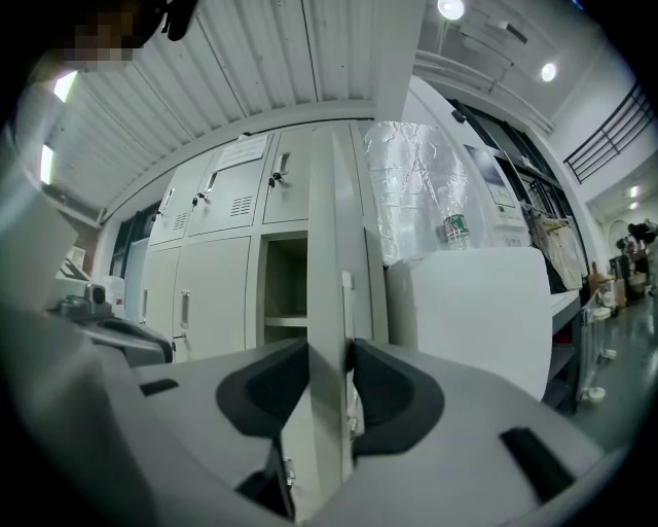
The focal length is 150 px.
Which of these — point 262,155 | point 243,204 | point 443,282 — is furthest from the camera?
point 262,155

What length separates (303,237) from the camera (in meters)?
0.393

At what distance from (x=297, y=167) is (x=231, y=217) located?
249 millimetres

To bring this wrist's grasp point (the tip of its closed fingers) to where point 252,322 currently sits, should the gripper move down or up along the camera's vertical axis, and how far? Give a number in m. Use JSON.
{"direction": "down", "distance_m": 0.082}

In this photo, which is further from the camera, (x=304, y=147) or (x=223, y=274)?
(x=304, y=147)

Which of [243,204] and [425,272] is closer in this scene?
[425,272]

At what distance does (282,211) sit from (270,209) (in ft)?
0.119

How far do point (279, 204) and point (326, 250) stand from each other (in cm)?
34.9

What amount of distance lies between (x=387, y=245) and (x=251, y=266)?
0.331 meters

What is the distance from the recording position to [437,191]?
42.4 cm

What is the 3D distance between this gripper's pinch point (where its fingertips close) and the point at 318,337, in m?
0.008

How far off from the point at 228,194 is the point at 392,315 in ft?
1.922

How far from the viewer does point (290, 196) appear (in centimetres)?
39.9

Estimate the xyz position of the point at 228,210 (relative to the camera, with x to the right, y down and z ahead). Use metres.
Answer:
(-0.316, -0.164, 0.409)

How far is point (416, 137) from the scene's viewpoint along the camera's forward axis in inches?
20.11

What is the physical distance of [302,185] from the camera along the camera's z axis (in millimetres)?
404

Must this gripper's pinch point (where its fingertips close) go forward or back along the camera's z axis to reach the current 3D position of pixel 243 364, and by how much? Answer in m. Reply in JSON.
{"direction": "back", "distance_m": 0.053}

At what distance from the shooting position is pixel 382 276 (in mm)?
329

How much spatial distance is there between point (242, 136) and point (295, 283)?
0.753 meters

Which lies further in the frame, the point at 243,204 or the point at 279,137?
the point at 279,137

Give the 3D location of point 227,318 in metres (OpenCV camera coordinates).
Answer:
(-0.259, 0.134, 0.332)

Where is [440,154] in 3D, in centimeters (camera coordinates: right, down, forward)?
(44.5, -45.0, 48.4)

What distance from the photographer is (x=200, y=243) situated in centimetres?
39.1

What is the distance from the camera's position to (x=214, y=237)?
39.1cm

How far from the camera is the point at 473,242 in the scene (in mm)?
349

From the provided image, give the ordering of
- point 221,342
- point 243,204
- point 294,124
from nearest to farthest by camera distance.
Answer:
point 221,342 → point 243,204 → point 294,124

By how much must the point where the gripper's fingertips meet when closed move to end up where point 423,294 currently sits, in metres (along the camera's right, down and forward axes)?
(0.174, 0.003, 0.154)
